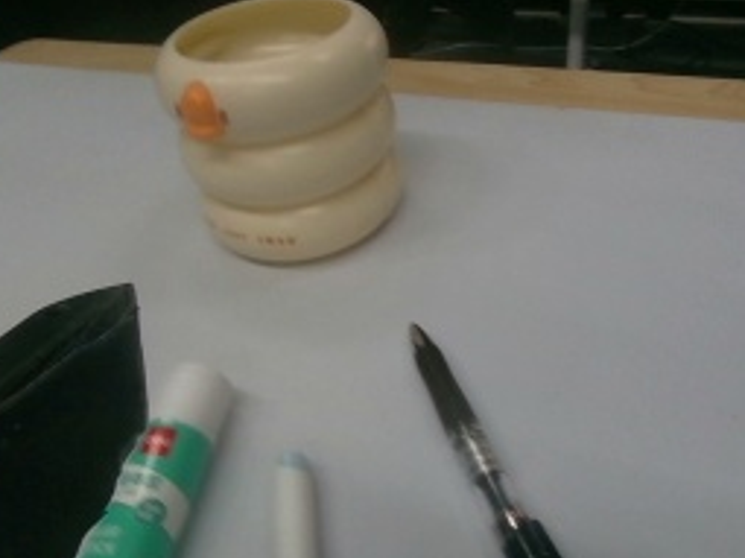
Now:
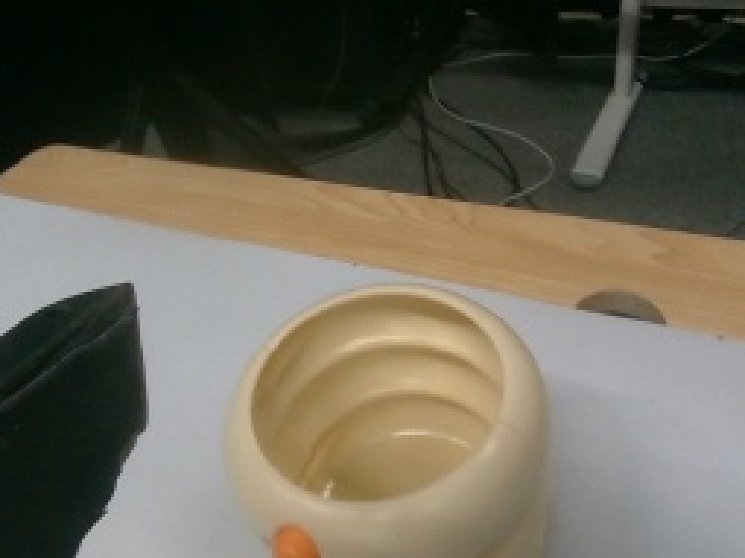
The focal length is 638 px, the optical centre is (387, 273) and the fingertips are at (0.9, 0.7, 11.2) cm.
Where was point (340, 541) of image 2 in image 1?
[227, 85]
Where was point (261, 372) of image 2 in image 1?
[187, 30]
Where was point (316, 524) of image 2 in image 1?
[213, 77]
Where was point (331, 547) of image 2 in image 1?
[221, 90]
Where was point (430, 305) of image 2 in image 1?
[311, 5]
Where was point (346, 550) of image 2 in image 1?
[231, 92]
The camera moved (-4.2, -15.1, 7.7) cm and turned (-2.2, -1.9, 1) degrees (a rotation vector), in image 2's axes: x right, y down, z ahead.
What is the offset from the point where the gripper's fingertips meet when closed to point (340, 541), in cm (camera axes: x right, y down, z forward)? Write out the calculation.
In image 1: (227, 85)
Lens distortion: small
Corrected for the turn = (227, 85) rotated by (2.2, 1.9, -1) degrees = (244, 62)
Disparity in y = 62 - 541 = -479 px
Pixels from centre = 62 - 273 = -211 px
Depth = (focal length * move down - pixels from centre * move ahead) / disparity = (638 * (-15.1) - (-211) * 7.7) / (-479) = (-9633.8 - (-1624.7)) / (-479) = -8009.1 / (-479) = 16.7 cm
Right of the camera = (x - centre x) * depth / focal length = (340 - 387) * 16.7 / 638 = -1.2 cm
Down from the camera = (y - centre y) * depth / focal length = (541 - 273) * 16.7 / 638 = 7.0 cm
Offset = (right, down, depth) - fingertips = (-1.2, 7.0, 16.7) - (0.9, 0.7, 11.2) = (-2.1, 6.3, 5.5) cm
Between the fingers? no
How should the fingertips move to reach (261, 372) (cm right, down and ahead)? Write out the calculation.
In image 1: (187, 30)
Lens distortion: small
Corrected for the turn = (187, 30) rotated by (2.2, 1.9, -1) degrees = (203, 8)
Disparity in y = 8 - 372 = -364 px
Pixels from centre = 8 - 273 = -265 px
Depth = (focal length * move down - pixels from centre * move ahead) / disparity = (638 * (-15.1) - (-265) * 7.7) / (-364) = (-9633.8 - (-2040.5)) / (-364) = -7593.3 / (-364) = 20.9 cm
Right of the camera = (x - centre x) * depth / focal length = (261 - 387) * 20.9 / 638 = -4.1 cm
Down from the camera = (y - centre y) * depth / focal length = (372 - 273) * 20.9 / 638 = 3.2 cm
Offset = (right, down, depth) - fingertips = (-4.1, 3.2, 20.9) - (0.9, 0.7, 11.2) = (-5.0, 2.5, 9.7) cm
Between the fingers? no
